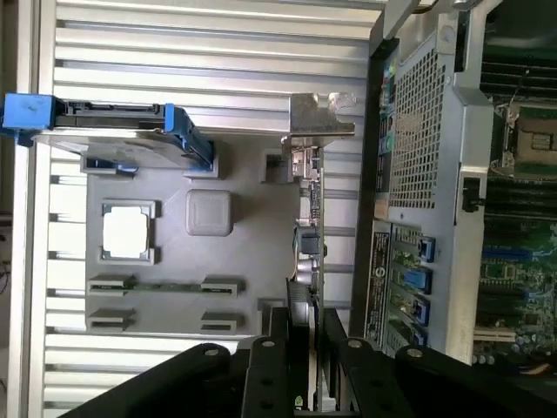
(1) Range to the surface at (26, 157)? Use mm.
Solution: 350
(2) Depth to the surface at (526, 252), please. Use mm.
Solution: 343
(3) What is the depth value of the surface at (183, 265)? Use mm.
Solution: 352
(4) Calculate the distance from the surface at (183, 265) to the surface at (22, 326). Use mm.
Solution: 183
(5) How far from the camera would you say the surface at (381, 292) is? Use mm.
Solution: 348
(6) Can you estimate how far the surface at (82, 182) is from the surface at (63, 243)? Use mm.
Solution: 67
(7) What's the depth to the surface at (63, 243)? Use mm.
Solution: 355
